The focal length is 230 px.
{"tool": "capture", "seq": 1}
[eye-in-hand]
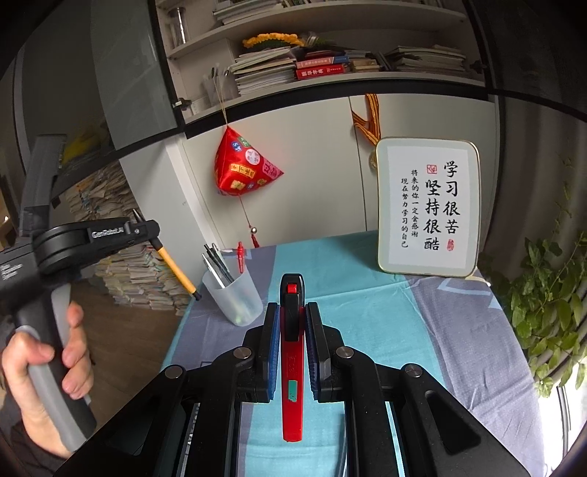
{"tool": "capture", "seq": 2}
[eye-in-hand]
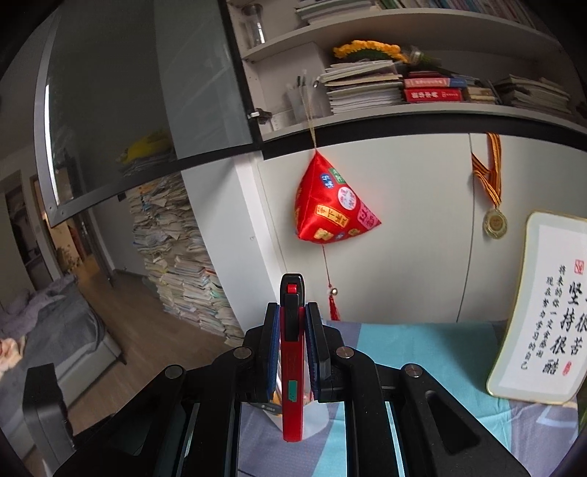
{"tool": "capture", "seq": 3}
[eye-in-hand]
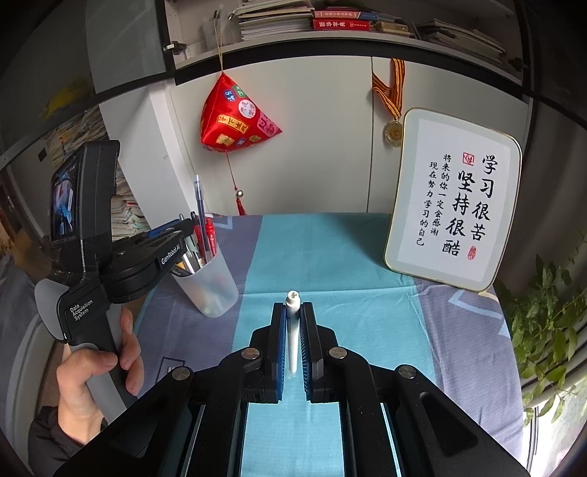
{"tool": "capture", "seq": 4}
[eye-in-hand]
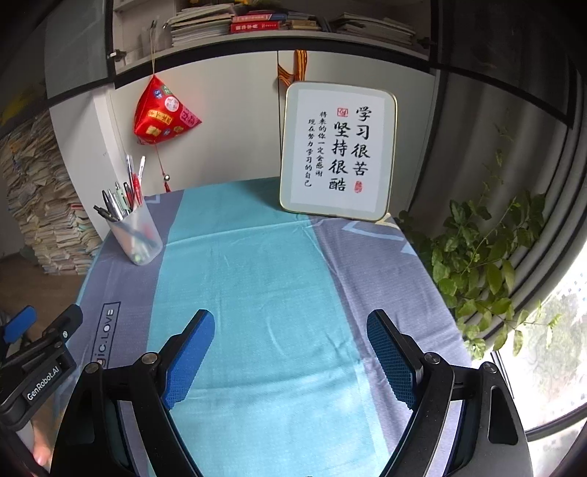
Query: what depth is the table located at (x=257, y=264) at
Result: approx. 321 mm
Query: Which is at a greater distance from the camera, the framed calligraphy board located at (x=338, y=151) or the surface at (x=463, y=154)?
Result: the surface at (x=463, y=154)
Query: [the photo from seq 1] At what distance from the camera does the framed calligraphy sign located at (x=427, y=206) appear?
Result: approx. 332 mm
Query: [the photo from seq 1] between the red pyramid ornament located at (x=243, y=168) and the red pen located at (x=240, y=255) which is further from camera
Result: the red pyramid ornament
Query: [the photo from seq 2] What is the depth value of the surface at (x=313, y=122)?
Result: approx. 471 mm
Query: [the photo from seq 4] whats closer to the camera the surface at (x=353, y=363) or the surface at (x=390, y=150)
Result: the surface at (x=353, y=363)
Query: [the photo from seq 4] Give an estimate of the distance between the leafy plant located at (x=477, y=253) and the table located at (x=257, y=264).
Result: approx. 508 mm
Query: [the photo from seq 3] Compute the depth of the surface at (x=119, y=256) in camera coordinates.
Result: approx. 114 mm
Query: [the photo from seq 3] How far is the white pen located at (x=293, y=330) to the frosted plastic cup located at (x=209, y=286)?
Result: approx. 173 mm
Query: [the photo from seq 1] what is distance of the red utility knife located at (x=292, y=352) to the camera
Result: approx. 111 mm
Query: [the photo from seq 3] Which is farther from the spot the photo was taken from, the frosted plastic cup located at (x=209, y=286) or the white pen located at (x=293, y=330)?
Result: the frosted plastic cup
